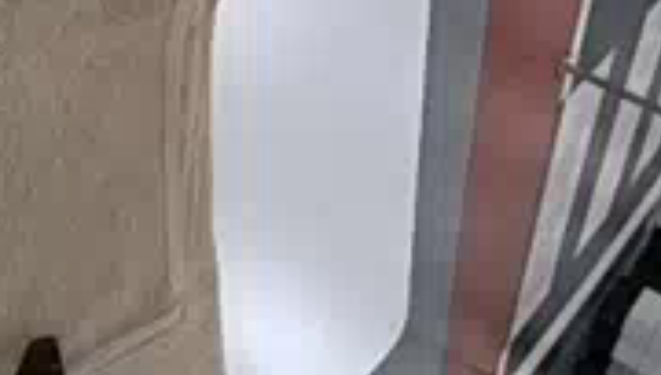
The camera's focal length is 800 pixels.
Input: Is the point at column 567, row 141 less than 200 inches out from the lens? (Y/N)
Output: Y
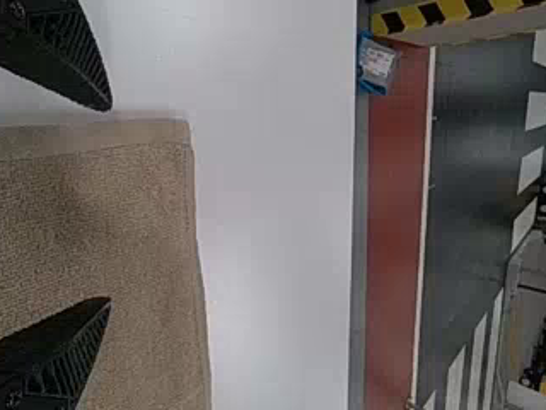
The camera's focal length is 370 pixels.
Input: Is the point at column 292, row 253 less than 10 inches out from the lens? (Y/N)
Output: N
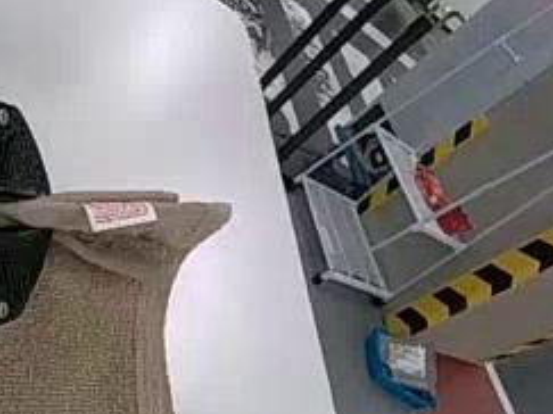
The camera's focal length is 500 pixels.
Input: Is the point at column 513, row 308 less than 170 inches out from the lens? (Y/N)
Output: Y
